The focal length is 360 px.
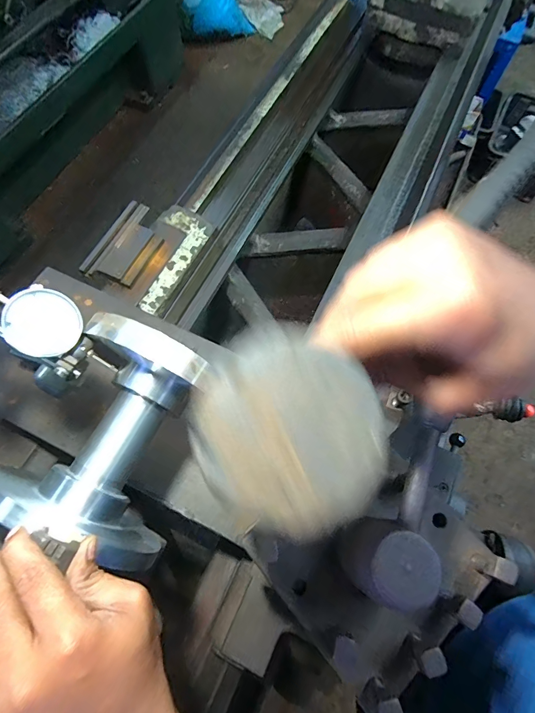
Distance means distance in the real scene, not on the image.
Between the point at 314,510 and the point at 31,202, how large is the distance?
82.00 inches

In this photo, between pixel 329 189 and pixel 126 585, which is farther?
pixel 329 189

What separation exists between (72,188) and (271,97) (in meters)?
1.266

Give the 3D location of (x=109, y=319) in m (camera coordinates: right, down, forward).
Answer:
(-0.134, -0.032, 0.311)

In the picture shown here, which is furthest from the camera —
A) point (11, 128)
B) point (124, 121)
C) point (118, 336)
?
point (124, 121)

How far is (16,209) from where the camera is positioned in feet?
5.370

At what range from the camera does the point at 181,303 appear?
651 mm

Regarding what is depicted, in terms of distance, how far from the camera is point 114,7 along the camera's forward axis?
1.800m

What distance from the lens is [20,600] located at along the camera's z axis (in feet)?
0.651

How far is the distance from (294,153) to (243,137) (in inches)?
10.13

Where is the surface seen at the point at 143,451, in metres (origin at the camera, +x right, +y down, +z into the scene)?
(-0.119, 0.091, 0.348)

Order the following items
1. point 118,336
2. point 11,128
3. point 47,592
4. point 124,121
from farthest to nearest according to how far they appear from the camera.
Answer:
point 124,121 > point 11,128 > point 118,336 > point 47,592

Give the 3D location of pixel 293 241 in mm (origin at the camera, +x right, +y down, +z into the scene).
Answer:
(59, -259, 821)

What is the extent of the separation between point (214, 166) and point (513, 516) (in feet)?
5.325

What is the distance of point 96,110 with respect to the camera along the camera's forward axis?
1.878 m

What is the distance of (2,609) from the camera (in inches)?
7.69

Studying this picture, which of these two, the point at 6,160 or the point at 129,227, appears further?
the point at 6,160

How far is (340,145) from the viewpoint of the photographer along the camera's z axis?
102.5cm

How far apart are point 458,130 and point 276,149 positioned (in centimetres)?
85.6

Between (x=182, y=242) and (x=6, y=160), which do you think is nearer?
(x=182, y=242)

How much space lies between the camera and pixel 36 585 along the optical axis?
7.88 inches

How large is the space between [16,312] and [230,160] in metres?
0.874

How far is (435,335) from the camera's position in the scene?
140 mm
